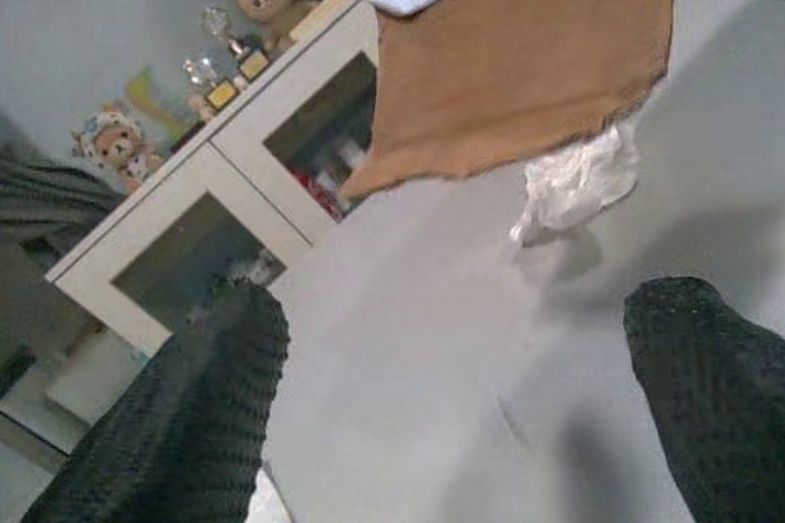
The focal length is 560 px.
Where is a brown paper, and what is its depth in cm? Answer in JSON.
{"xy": [477, 60], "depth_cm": 14.1}
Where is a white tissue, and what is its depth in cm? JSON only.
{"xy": [576, 181], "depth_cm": 34.9}
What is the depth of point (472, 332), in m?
0.318
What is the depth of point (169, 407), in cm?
6.5
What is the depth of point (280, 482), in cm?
33.5
